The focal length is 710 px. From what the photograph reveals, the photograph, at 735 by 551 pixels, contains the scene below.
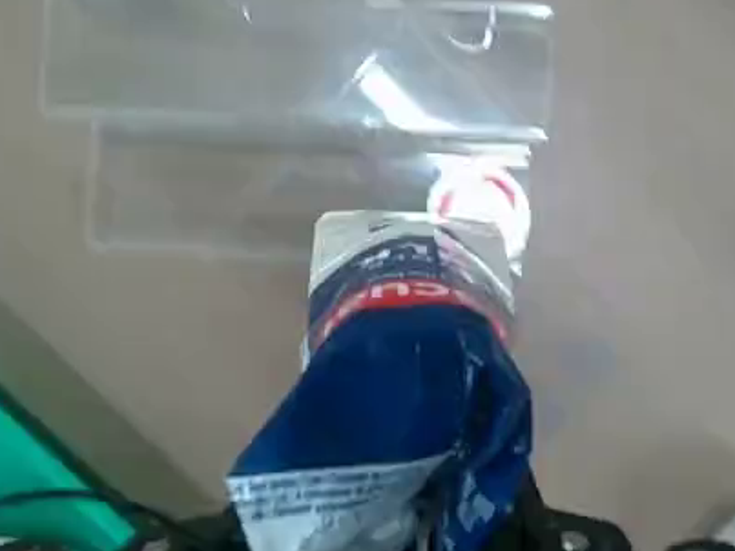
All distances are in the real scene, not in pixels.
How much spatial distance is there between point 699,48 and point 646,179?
0.10m

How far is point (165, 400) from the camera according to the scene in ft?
1.72

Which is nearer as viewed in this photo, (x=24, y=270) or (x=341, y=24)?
(x=341, y=24)

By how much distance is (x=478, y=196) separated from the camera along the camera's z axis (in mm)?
373

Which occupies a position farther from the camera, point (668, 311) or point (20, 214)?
point (20, 214)

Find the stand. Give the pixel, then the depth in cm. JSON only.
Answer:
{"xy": [296, 61], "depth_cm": 48.3}

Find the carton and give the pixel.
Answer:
(405, 405)

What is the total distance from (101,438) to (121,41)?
11.02 inches

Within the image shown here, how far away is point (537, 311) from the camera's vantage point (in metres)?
0.49

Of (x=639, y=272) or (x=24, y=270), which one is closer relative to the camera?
(x=639, y=272)

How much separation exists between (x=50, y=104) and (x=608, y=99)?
385 mm

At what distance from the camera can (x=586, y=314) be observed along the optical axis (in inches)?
19.08

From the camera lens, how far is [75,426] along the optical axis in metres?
0.53

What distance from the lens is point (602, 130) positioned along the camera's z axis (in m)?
0.47

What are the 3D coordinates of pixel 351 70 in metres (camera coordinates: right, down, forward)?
(-0.011, -0.141, 0.480)

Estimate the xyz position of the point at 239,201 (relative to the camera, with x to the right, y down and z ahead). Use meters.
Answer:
(-0.087, -0.052, 0.499)

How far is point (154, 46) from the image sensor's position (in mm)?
492

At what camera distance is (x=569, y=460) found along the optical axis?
0.50 metres

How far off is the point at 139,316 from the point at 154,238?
0.06m
